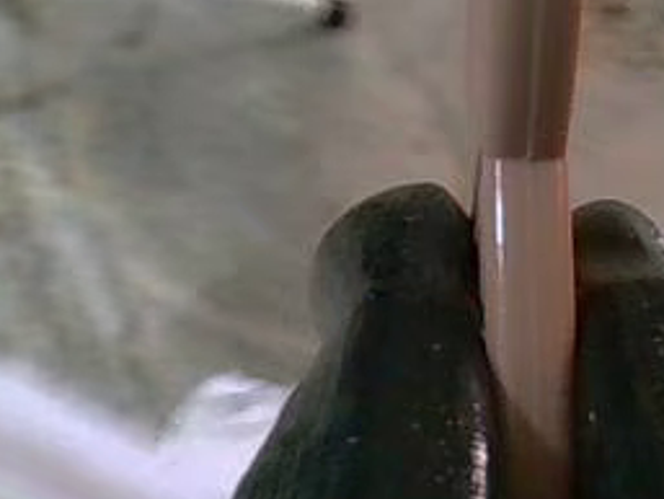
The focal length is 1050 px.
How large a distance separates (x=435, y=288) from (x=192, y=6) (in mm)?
1031

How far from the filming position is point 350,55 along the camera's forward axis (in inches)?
39.89

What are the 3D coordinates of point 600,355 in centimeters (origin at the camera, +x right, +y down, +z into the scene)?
(1.8, 0.7, 6.8)

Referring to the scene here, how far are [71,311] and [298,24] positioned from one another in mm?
354

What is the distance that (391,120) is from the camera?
96.5cm

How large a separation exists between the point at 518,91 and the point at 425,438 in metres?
0.025

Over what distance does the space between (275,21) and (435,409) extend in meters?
1.010

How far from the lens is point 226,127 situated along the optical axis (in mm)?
976

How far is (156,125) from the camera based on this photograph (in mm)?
985

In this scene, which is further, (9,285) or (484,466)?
(9,285)

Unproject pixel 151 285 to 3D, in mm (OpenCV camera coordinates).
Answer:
(-146, 29, 899)

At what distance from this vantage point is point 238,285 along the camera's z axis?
89.0 centimetres

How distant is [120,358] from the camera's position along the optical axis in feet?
2.848

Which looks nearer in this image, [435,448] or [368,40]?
[435,448]

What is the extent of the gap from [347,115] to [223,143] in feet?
0.375

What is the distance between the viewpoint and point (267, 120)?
38.43 inches

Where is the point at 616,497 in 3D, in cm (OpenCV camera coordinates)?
(1.7, 1.5, 6.0)

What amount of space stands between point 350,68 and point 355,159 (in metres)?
0.110

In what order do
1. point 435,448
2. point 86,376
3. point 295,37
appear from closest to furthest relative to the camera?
point 435,448, point 86,376, point 295,37

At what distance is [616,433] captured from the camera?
0.063 meters

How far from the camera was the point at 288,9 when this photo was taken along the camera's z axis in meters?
1.004

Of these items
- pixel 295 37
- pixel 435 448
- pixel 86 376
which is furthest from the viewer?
pixel 295 37

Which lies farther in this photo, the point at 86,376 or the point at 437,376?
the point at 86,376
